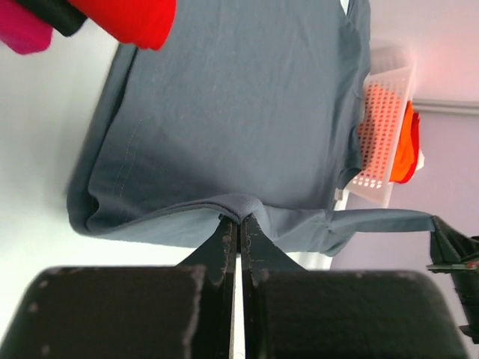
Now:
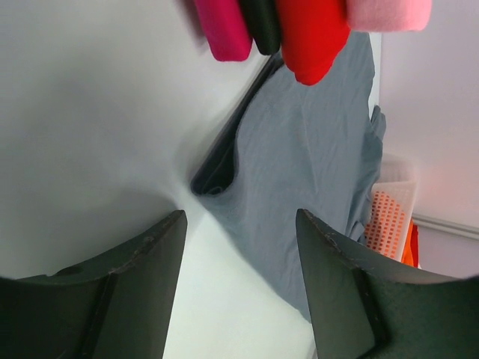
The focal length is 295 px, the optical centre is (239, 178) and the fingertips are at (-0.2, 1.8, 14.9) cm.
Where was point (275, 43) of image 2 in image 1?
[72, 19]
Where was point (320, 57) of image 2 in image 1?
[141, 17]
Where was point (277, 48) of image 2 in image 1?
[80, 22]
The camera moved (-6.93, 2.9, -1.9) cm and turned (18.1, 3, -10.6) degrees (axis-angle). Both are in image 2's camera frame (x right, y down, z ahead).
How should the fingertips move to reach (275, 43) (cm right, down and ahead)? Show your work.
Same point in image 1: (72, 19)
Lens distortion: small
Corrected for the turn = (72, 19) rotated by (-18.1, -3, 10.6) degrees = (94, 96)
Parallax in x = 94 − 275 = -181 px
Pixels from centre = 94 − 239 = -145 px
Depth = (focal length × move right − pixels from centre × move ahead) ÷ parallax = (295 × (-6.93) − (-145) × (-1.9)) ÷ (-181) = (-2044.35 − 275.5) ÷ (-181) = -2319.85 ÷ (-181) = 12.8 cm
Right of the camera = (x − centre x) × depth ÷ focal length = (275 − 239) × 12.8 ÷ 295 = 1.6 cm
Down from the camera = (y − centre y) × depth ÷ focal length = (43 − 178) × 12.8 ÷ 295 = -5.9 cm
From the fingertips = (right, down, depth) − fingertips = (1.6, -5.9, 12.8) − (-0.2, 1.8, 14.9) = (1.8, -7.7, -2.1) cm
If I closed now, would that point be between the fingertips? no
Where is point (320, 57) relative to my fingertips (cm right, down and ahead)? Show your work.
Same point in image 1: (141, 17)
Lens distortion: small
Corrected for the turn = (141, 17) rotated by (-18.1, -3, 10.6) degrees = (156, 107)
Parallax in x = 156 − 320 = -164 px
Pixels from centre = 156 − 239 = -83 px
Depth = (focal length × move right − pixels from centre × move ahead) ÷ parallax = (295 × (-6.93) − (-83) × (-1.9)) ÷ (-164) = (-2044.35 − 157.7) ÷ (-164) = -2202.05 ÷ (-164) = 13.4 cm
Right of the camera = (x − centre x) × depth ÷ focal length = (320 − 239) × 13.4 ÷ 295 = 3.7 cm
Down from the camera = (y − centre y) × depth ÷ focal length = (57 − 178) × 13.4 ÷ 295 = -5.5 cm
From the fingertips = (right, down, depth) − fingertips = (3.7, -5.5, 13.4) − (-0.2, 1.8, 14.9) = (3.9, -7.3, -1.5) cm
If I closed now, would that point be between the fingertips? no
